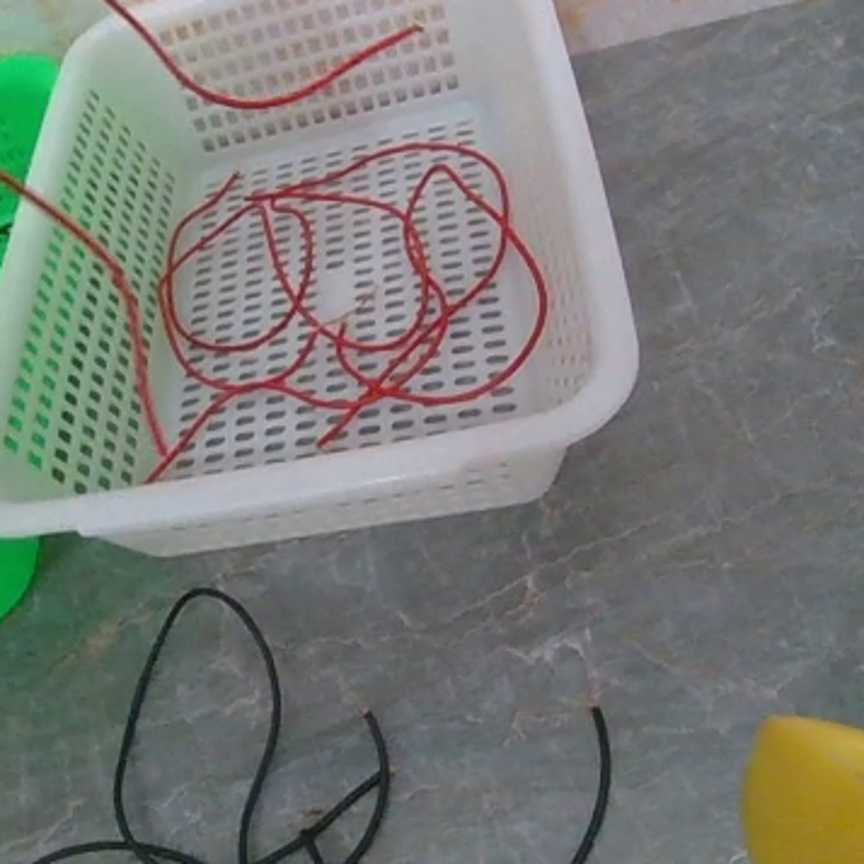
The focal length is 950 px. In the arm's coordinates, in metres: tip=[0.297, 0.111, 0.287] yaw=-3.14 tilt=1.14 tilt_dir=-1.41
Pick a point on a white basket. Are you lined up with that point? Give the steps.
White basket: pixel (56, 456)
Spot straight below the gripper: below the image
Offset right in the image ≈ -0.194 m
Offset up in the image ≈ 0.211 m
Image right, in the arm's axes = (cos(yaw), sin(yaw)) = (cos(-3.14), sin(-3.14)) = (-1.000, -0.002)
Image up, in the arm's axes = (-sin(yaw), cos(yaw)) = (0.002, -1.000)
Move = offset right · image right + offset up · image up = -0.194 · (-1.000, -0.002) + 0.211 · (0.002, -1.000) = (0.194, -0.211) m
Goal = tip + move = (0.297, 0.111) + (0.194, -0.211) = (0.491, -0.100) m
Distance to move = √(0.194² + (-0.211)²) = 0.287 m
Lined up (within 0.02 m)? 0.287 ≥ 0.02, so no
